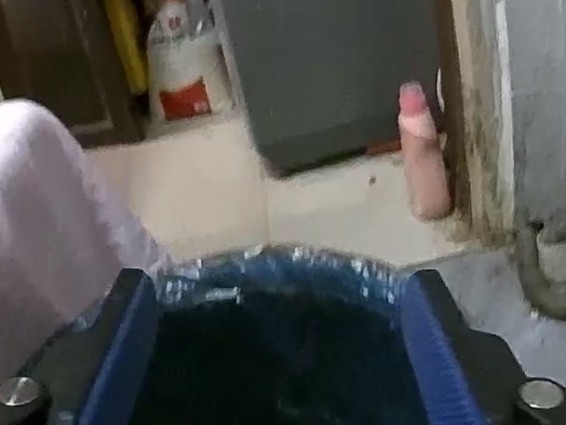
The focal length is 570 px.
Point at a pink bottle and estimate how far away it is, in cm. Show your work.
Position in the image: (428, 190)
Edge pixels: (409, 82), (434, 220)
Size in pixels = √((434 − 409)² + (220 − 82)²) = 140 px
Actual size ≈ 24.5 cm
Distance = focal length × actual size / size in pixels = 570 × 24.5 / 140 = 99.8 cm
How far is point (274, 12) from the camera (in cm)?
107.1
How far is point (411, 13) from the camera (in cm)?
109.0
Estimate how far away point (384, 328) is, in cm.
30.5
